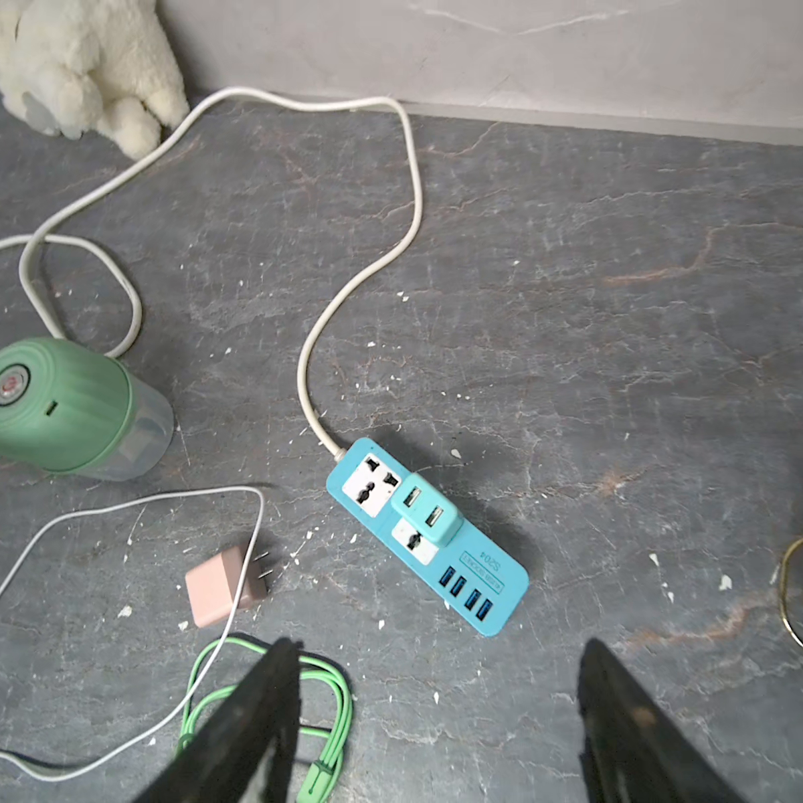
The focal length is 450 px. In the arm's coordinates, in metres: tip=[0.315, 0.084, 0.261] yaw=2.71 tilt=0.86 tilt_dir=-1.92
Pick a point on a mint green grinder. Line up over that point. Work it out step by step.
Mint green grinder: pixel (63, 411)
Where the gripper would land: (479, 620)
Offset right in the image ≈ -0.270 m
Offset up in the image ≈ 0.117 m
Image right, in the arm's axes = (cos(yaw), sin(yaw)) = (cos(2.71), sin(2.71)) = (-0.908, 0.418)
Image up, in the arm's axes = (-sin(yaw), cos(yaw)) = (-0.418, -0.908)
Move = offset right × image right + offset up × image up = -0.270 × (-0.908, 0.418) + 0.117 × (-0.418, -0.908) = (0.196, -0.219) m
New position = tip + move = (0.315, 0.084) + (0.196, -0.219) = (0.511, -0.135) m
Distance to move = √(0.196² + (-0.219)²) = 0.294 m
Lined up to begin with (within 0.02 m)? 0.294 ≥ 0.02, so no
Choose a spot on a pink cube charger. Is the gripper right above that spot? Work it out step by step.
Pink cube charger: pixel (215, 578)
Where the gripper would land: (479, 620)
Offset right in the image ≈ -0.191 m
Offset up in the image ≈ 0.023 m
Image right, in the arm's axes = (cos(yaw), sin(yaw)) = (cos(2.71), sin(2.71)) = (-0.908, 0.418)
Image up, in the arm's axes = (-sin(yaw), cos(yaw)) = (-0.418, -0.908)
Move = offset right × image right + offset up × image up = -0.191 × (-0.908, 0.418) + 0.023 × (-0.418, -0.908) = (0.164, -0.101) m
New position = tip + move = (0.315, 0.084) + (0.164, -0.101) = (0.479, -0.017) m
Distance to move = √(0.164² + (-0.101)²) = 0.193 m
Lined up (within 0.02 m)? 0.193 ≥ 0.02, so no
